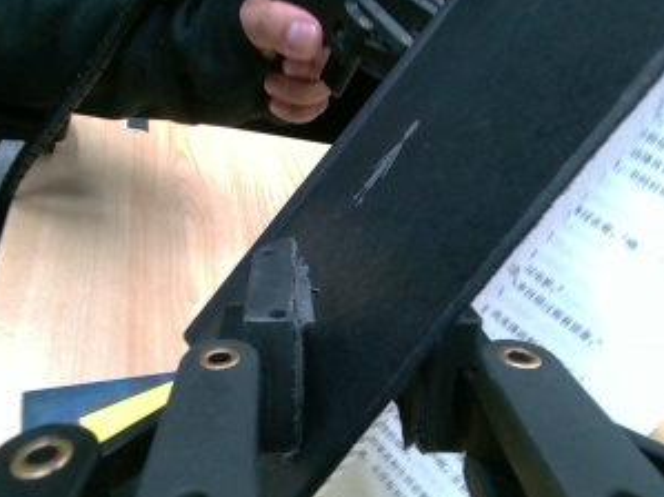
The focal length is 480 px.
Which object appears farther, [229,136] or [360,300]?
[229,136]

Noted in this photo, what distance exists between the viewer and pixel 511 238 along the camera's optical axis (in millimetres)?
66

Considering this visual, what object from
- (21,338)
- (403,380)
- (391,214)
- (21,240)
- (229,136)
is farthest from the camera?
(229,136)

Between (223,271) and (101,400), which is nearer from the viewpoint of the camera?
(101,400)

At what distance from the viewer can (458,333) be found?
0.074m

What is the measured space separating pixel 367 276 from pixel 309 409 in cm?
2.6

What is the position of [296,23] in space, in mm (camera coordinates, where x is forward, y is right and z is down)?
(224, -17, -105)

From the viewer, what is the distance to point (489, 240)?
6.8 centimetres

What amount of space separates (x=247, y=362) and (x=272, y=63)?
0.235 m

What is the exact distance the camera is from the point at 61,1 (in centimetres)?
28.0

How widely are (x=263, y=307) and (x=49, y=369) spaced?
0.779ft

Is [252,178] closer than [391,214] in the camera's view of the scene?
No

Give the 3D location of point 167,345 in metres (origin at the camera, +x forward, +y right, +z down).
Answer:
(0.296, -0.103, 0.060)

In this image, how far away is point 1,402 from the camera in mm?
233

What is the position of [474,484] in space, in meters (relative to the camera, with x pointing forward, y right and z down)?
(0.071, 0.020, 0.034)

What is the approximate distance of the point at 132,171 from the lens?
16.45 inches

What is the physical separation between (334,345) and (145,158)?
40.7 cm

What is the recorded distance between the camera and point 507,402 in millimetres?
62

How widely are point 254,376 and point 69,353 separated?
25.1 cm

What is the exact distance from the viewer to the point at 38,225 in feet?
1.088

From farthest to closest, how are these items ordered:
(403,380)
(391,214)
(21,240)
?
1. (21,240)
2. (391,214)
3. (403,380)

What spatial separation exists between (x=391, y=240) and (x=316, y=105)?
223 millimetres

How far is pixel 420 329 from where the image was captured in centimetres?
7.2
